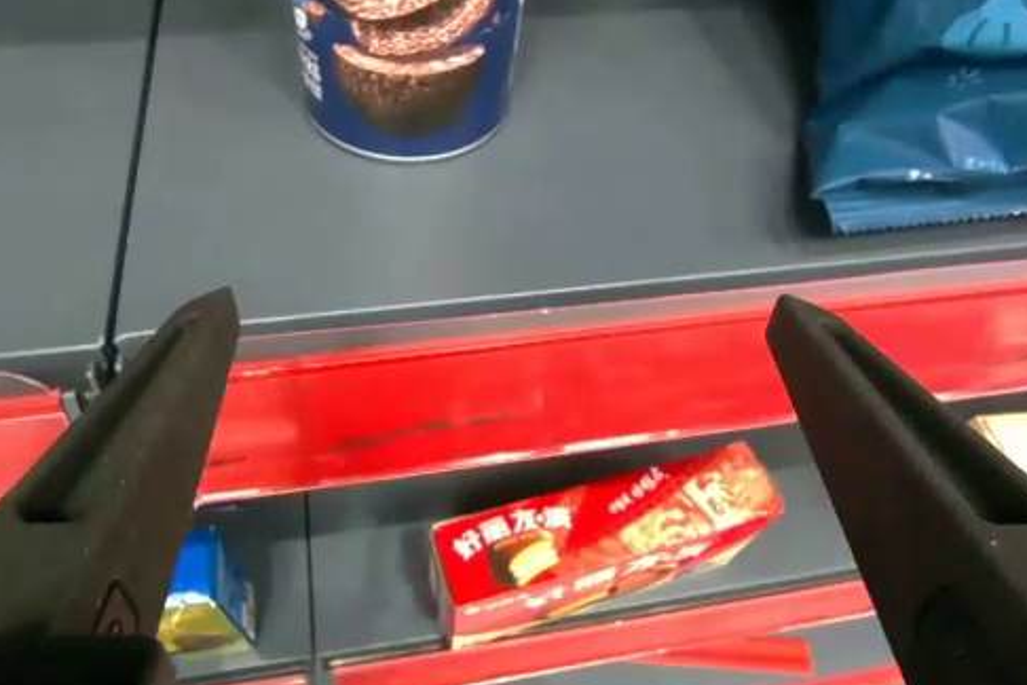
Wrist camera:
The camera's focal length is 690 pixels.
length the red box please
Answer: roughly 23.8 cm
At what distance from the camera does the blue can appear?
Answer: roughly 19.0 cm
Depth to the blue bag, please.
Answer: roughly 17.9 cm
